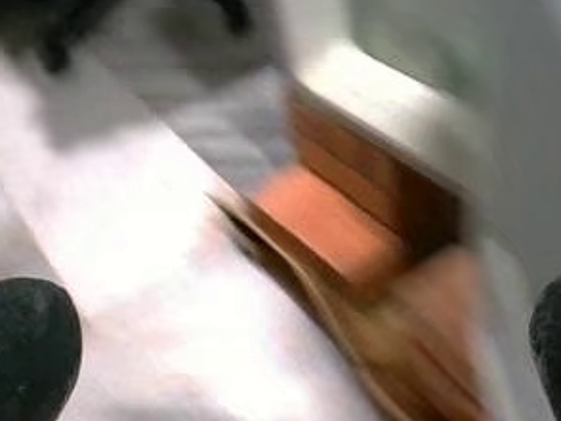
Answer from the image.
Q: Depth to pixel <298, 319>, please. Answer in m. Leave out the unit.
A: 0.945
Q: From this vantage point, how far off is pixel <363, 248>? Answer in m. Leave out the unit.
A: 0.923
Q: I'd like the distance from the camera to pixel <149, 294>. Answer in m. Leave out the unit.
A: 1.018
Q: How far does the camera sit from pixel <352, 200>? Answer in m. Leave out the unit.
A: 0.973
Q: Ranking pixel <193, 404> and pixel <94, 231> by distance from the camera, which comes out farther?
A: pixel <94, 231>
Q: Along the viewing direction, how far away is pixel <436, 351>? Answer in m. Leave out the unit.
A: 0.728
